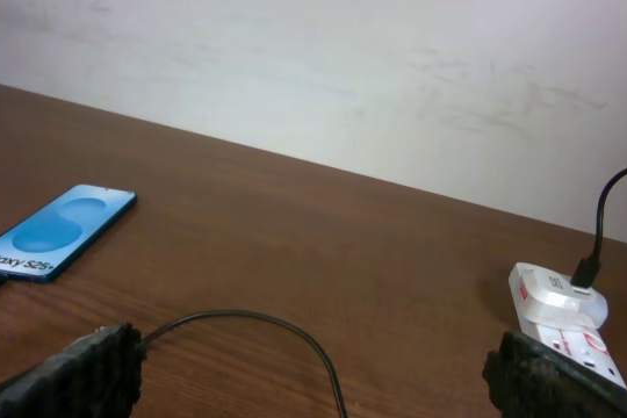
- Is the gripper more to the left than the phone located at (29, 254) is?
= No
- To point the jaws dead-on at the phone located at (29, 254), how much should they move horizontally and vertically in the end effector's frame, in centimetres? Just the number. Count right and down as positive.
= -25.9, 10.5
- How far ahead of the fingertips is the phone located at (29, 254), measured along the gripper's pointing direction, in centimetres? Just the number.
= 21.1
